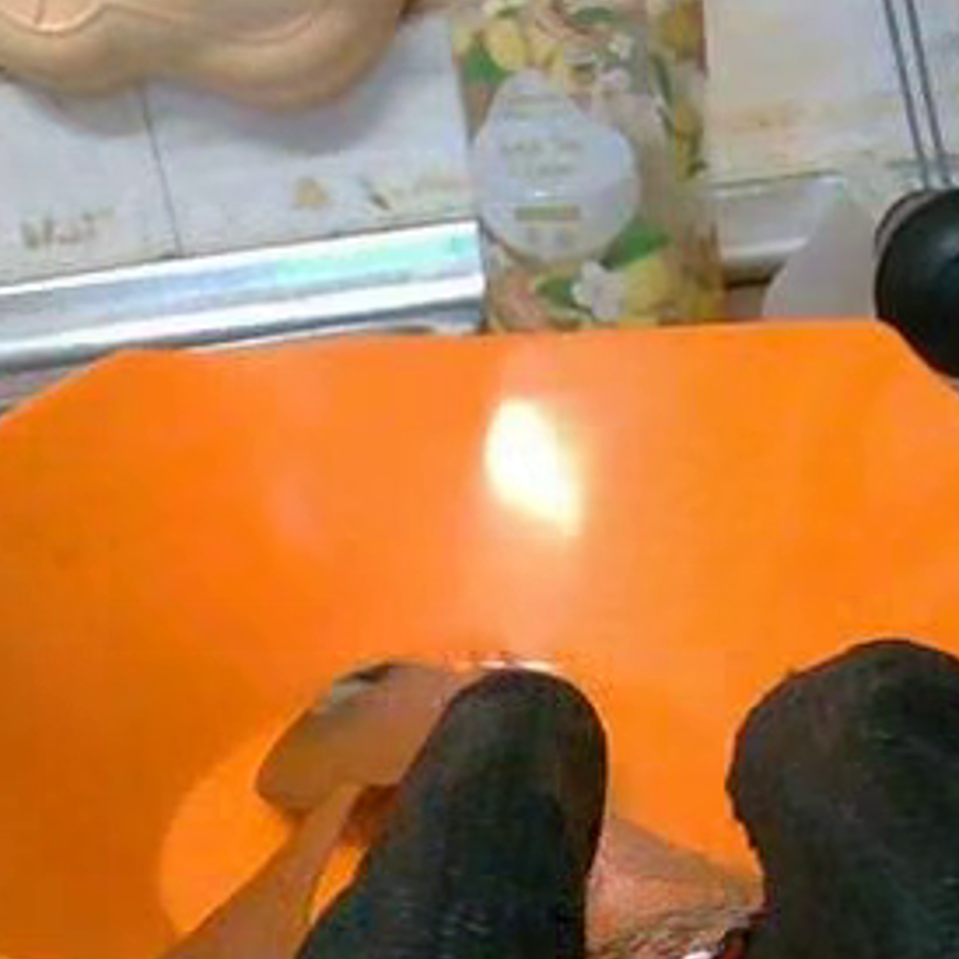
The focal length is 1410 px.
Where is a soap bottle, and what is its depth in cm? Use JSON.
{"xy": [582, 50], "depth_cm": 43.0}
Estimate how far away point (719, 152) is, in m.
0.568
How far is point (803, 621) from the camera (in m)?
0.235
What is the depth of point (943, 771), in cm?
8.1
